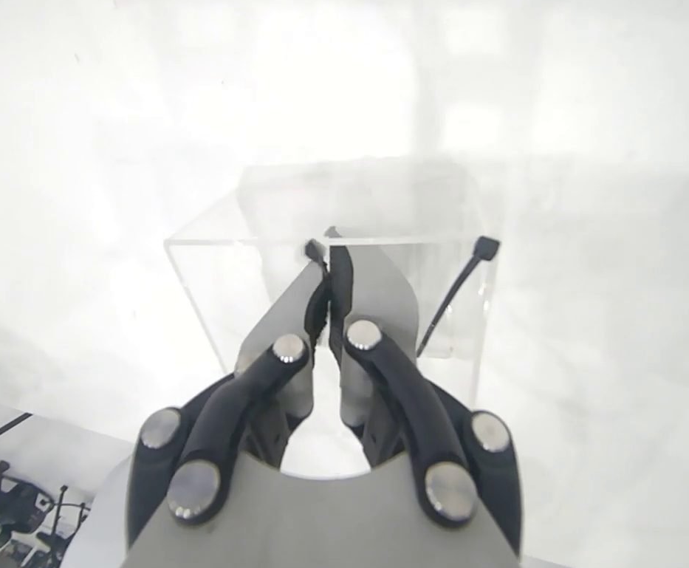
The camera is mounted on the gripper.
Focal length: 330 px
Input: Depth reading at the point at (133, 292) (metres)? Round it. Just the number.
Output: 0.19
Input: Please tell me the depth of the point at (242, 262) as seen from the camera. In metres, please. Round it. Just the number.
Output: 0.15
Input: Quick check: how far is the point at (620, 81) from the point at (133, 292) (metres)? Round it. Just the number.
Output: 0.23
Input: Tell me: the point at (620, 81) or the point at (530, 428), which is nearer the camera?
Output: point at (620, 81)
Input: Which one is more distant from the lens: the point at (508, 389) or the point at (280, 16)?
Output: point at (508, 389)
